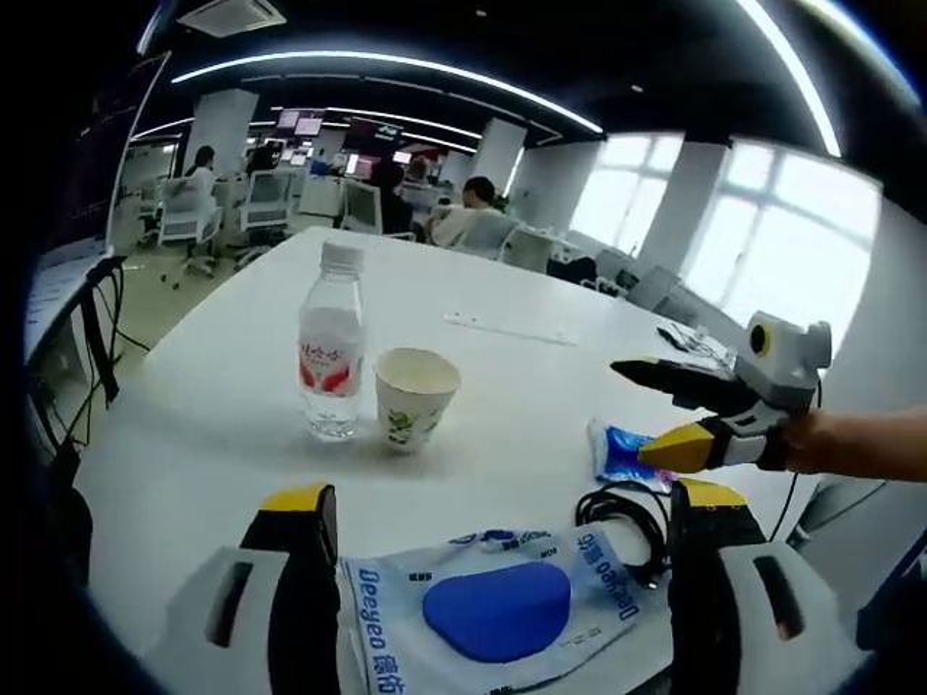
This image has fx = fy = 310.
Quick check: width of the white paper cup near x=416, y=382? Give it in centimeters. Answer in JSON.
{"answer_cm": 6.0}

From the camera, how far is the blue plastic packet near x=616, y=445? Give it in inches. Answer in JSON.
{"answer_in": 13.5}

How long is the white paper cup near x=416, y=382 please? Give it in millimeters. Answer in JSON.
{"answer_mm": 93}

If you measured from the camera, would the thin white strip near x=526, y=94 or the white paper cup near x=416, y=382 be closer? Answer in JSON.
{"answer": "white paper cup"}

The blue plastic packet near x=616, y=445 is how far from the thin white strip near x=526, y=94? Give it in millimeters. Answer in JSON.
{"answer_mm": 4453}

